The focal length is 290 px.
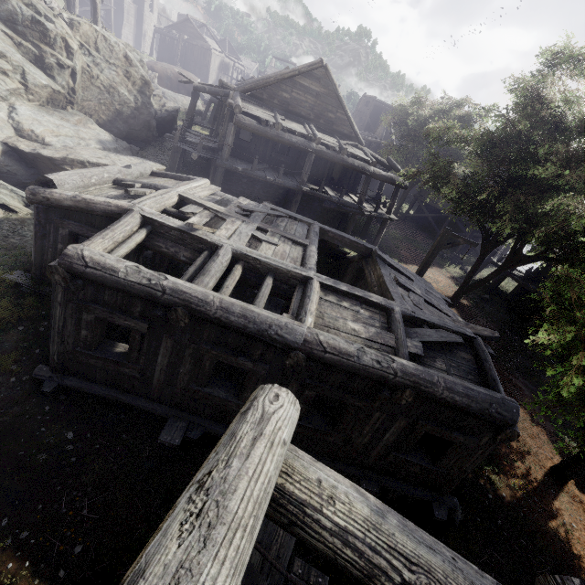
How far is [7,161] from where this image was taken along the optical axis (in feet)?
36.1

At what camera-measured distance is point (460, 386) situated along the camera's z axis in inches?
217

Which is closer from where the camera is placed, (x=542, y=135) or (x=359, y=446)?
(x=359, y=446)

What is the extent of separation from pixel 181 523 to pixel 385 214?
20.8m

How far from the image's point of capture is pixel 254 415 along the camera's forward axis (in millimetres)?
1872

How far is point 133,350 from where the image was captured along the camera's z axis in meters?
5.73

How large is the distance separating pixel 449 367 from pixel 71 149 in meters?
15.6

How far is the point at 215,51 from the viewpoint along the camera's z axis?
168ft

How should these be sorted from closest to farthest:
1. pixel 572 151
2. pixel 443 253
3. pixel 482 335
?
pixel 482 335, pixel 572 151, pixel 443 253

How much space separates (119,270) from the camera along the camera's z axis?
5055 mm

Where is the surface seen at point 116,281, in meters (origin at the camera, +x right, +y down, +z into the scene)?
(-3.03, -0.18, 5.04)

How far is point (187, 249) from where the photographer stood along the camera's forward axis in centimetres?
702

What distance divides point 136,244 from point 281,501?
613 centimetres

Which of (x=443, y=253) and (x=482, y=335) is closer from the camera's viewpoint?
(x=482, y=335)

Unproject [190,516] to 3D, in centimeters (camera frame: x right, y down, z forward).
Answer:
(-42, 93, 121)

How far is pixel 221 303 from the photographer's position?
206 inches

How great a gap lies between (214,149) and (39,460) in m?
16.2

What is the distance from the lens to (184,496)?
52.1 inches

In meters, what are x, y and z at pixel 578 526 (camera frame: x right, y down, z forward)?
(8.22, 6.72, 8.42)

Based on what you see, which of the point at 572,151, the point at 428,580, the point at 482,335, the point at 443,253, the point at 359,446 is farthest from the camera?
the point at 443,253

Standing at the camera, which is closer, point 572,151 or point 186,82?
point 572,151

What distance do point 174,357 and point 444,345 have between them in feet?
20.1

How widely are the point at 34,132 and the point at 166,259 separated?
27.4 ft
